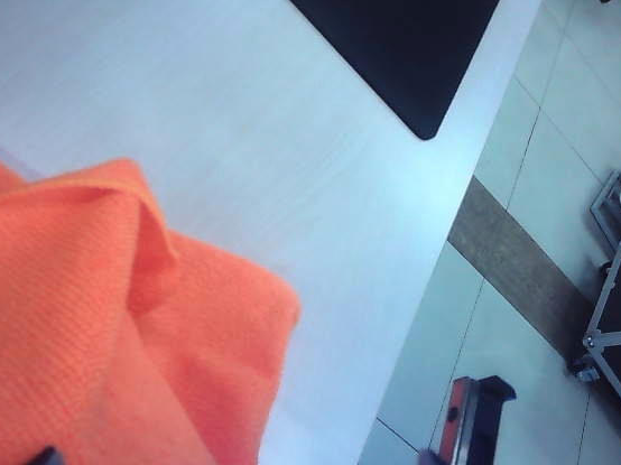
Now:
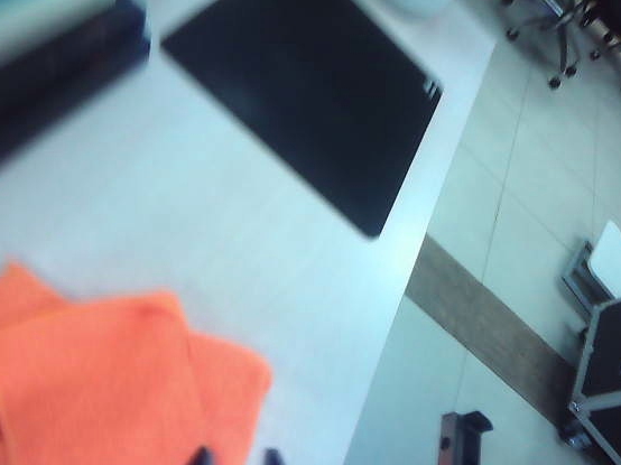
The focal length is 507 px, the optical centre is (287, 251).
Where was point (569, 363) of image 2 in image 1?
[587, 297]
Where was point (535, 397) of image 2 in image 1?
[547, 329]
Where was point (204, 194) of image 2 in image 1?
[219, 67]
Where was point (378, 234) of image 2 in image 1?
[431, 139]
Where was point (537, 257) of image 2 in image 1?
[566, 186]
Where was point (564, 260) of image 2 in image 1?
[594, 191]
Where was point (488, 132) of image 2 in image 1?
[529, 46]
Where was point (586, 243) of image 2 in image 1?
[619, 175]
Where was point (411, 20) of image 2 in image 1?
out of view
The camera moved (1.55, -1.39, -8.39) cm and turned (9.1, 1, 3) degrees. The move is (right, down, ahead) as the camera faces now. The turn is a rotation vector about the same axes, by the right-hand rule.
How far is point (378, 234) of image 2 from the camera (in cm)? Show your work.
Match in image 1: (431, 139)
Lens distortion: small
Corrected for the turn = (431, 139) rotated by (-9.1, -1, -3) degrees = (414, 215)
Shift in x = 414 - 378 = 36 px
Pixels from centre = 414 - 287 = 127 px
Depth = (focal length * move right - pixels from centre * move ahead) / shift = (507 * 1.55 - 127 * (-8.39)) / 36 = (785.85 - (-1065.53)) / 36 = 1851.38 / 36 = 51.4 cm
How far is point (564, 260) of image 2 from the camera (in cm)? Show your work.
Match in image 1: (594, 191)
Lens distortion: small
Corrected for the turn = (594, 191) rotated by (-9.1, -1, -3) degrees = (578, 257)
Shift in x = 578 - 564 = 14 px
Pixels from centre = 578 - 287 = 291 px
Depth = (focal length * move right - pixels from centre * move ahead) / shift = (507 * 1.55 - 291 * (-8.39)) / 14 = (785.85 - (-2441.49)) / 14 = 3227.34 / 14 = 230.5 cm
